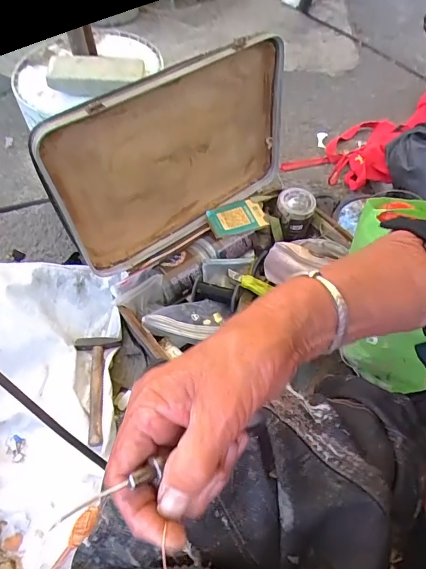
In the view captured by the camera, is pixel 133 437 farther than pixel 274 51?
No

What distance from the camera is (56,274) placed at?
919mm

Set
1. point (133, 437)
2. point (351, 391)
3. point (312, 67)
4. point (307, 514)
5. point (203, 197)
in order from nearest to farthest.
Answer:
point (133, 437)
point (307, 514)
point (351, 391)
point (203, 197)
point (312, 67)

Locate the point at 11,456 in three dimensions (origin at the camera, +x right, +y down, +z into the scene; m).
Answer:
(-0.375, 0.320, 0.756)

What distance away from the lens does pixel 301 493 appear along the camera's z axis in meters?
0.273

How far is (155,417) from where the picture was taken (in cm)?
20.8

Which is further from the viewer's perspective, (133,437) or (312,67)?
(312,67)

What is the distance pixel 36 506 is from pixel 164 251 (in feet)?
1.771

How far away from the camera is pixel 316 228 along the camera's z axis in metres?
0.931

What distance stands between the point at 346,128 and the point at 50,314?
98.4 cm

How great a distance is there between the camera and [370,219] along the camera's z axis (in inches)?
25.79

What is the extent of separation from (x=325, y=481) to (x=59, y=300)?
2.491ft

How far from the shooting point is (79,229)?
83.6 centimetres

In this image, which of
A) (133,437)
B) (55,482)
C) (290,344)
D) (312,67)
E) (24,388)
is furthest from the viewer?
(312,67)

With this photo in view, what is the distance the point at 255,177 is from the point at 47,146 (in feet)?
1.597

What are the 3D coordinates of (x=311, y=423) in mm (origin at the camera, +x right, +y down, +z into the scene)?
(78, 109, 318)

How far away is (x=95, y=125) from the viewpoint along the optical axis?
2.351 feet

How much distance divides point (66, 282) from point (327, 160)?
0.753 meters

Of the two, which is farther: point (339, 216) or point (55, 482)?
point (339, 216)

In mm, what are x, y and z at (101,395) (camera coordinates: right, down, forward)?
(-215, 214, 778)

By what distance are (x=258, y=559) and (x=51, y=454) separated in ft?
1.964

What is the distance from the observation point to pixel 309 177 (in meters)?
1.090

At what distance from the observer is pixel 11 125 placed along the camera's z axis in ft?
5.121
